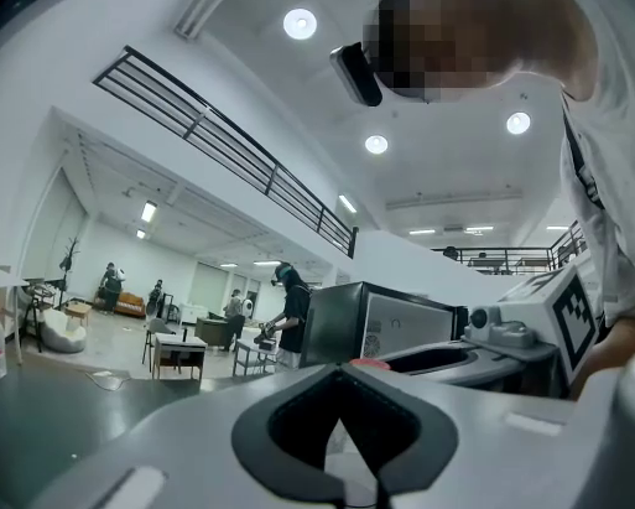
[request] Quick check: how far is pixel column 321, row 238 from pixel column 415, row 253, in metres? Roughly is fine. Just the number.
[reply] 2.4
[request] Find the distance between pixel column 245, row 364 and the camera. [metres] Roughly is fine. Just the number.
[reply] 2.6
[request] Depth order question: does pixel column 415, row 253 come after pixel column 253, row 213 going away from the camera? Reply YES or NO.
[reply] YES.
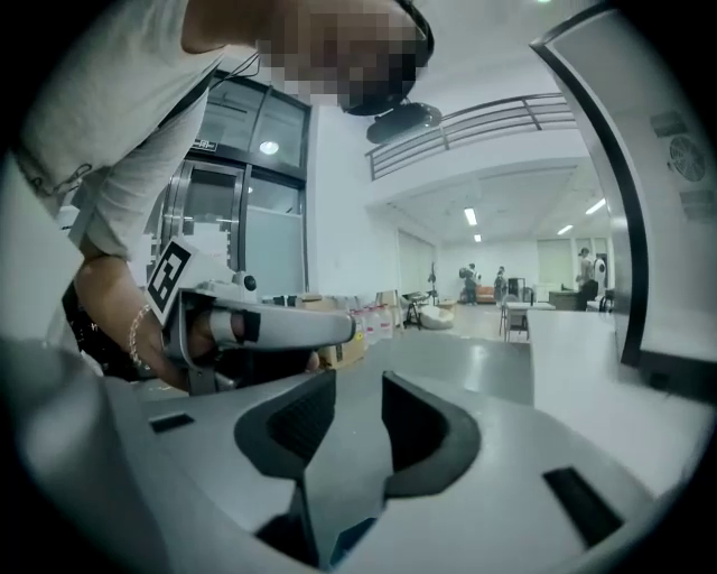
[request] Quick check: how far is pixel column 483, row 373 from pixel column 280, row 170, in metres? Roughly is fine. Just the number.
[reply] 3.6
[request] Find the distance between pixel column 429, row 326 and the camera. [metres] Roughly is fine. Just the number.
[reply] 3.8
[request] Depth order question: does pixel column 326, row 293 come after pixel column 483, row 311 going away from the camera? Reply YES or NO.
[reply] NO.
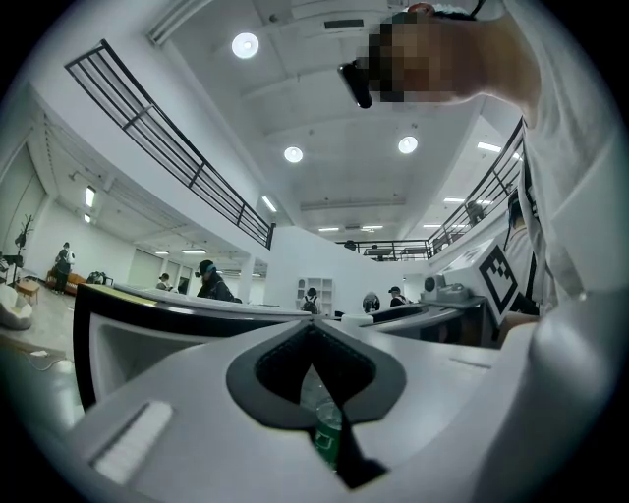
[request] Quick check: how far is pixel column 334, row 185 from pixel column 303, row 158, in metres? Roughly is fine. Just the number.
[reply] 1.7
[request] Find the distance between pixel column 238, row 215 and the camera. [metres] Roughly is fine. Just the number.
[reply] 3.7
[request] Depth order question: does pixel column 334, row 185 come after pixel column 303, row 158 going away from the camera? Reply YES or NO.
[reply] YES.
